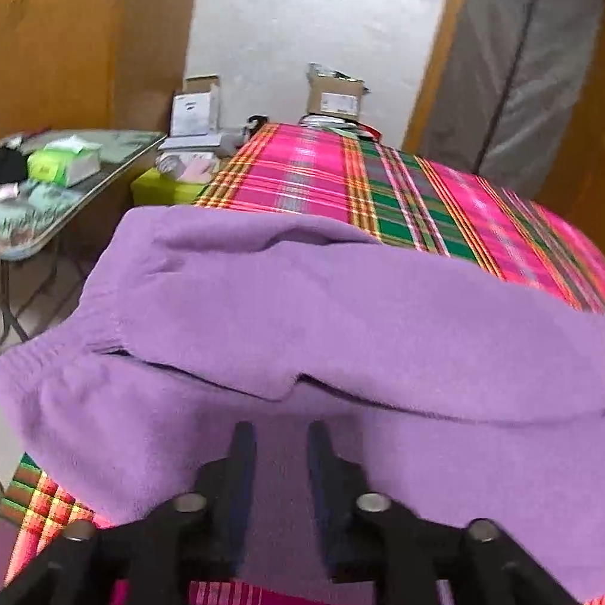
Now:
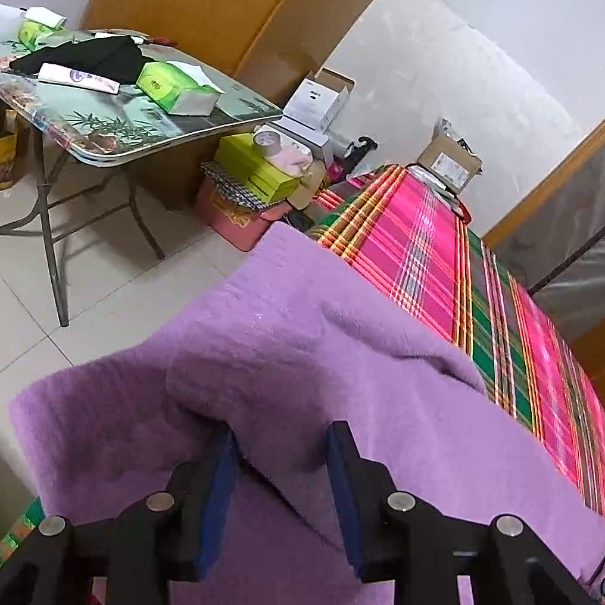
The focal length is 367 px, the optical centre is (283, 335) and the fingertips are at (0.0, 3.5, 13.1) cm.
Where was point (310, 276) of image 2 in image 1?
[157, 225]
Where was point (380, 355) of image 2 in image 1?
[238, 255]
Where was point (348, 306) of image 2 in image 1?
[194, 230]
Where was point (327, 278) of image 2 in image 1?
[176, 220]
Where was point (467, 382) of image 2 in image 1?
[351, 240]
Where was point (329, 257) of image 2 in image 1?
[187, 208]
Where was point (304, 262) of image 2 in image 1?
[149, 221]
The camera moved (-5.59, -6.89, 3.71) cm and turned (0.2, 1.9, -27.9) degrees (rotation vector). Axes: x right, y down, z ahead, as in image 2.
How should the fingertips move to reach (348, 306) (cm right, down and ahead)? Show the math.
Same point in image 1: (194, 230)
Lens distortion: too large to triangulate
Estimated depth ~ 16.8 cm
Right of the camera = (x - centre x) * depth / focal length = (348 - 283) * 16.8 / 367 = 3.0 cm
Down from the camera = (y - centre y) * depth / focal length = (306 - 335) * 16.8 / 367 = -1.3 cm
Offset = (right, down, depth) - fingertips = (3.0, -1.3, 16.8) - (0.0, 3.5, 13.1) = (3.0, -4.8, 3.7) cm
Between the fingers? no
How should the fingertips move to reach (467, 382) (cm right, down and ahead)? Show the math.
Same point in image 1: (351, 240)
Lens distortion: too large to triangulate
Estimated depth ~ 20.2 cm
Right of the camera ~ 11.2 cm
Down from the camera ~ 2.9 cm
Offset = (right, down, depth) - fingertips = (11.2, 2.9, 20.2) - (0.0, 3.5, 13.1) = (11.2, -0.6, 7.1) cm
Between the fingers? no
